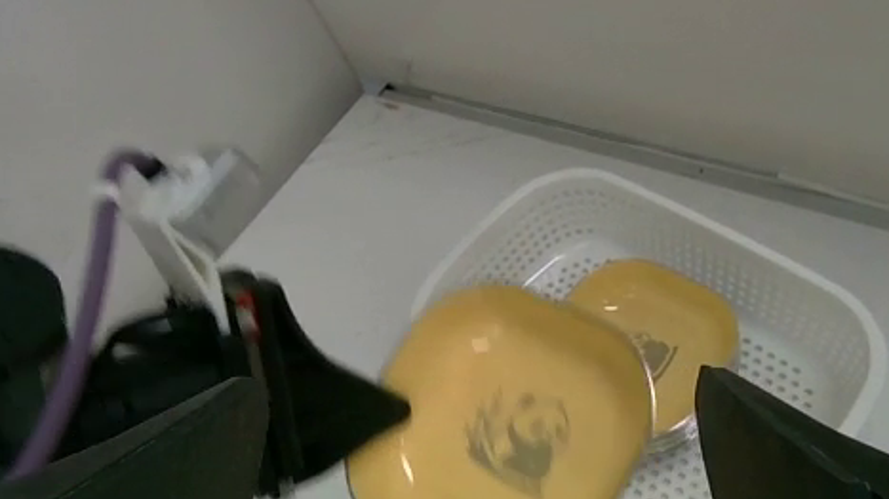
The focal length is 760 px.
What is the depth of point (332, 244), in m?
0.85
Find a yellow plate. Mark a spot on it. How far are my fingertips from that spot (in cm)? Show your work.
Where the fingertips would meet: at (479, 388), depth: about 14.9 cm
Yellow plate: at (495, 486), depth: about 39.4 cm
Forward = object depth - fingertip depth = 39.4 - 14.9 = 24.5 cm
Right of the fingertips: about 0.0 cm
Down from the fingertips: about 8.3 cm
Distance = sqrt(forward^2 + right^2 + down^2) = sqrt(24.5^2 + 0.0^2 + 8.3^2) = 25.9 cm
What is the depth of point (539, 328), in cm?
41.4
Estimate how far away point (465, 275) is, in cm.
67.7
